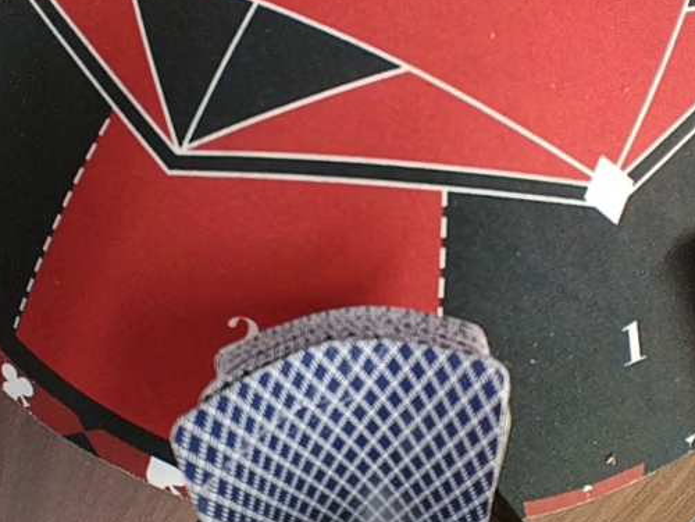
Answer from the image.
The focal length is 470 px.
Camera-wise, pixel <483, 440> or pixel <131, 237>, which is closer? Answer in JSON.
=> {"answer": "pixel <483, 440>"}
Distance, pixel <594, 501> to pixel <483, 440>? Use cm. Answer in JSON.
=> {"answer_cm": 10.4}
For this image, is pixel <39, 273> less than 29 centimetres away from the camera? Answer in JSON.
=> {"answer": true}
how far between pixel <506, 192> and pixel <492, 343>
Use cm. Answer in JSON.
=> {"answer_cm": 3.9}
How much distance lies between pixel <39, 273> and pixel <584, 109>, point to point? Use cm. Answer in JSON.
=> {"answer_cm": 15.7}
How far away does pixel <584, 109> sit from the point where this was shot? Use cm. Answer in JSON.
=> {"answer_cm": 10.4}
Work out how far pixel <492, 343> is from the camera's viewpoint. Use cm. Answer in JSON.
=> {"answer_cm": 11.7}
Estimate depth: pixel <506, 192>. Use cm. Answer in JSON.
=> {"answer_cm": 10.9}
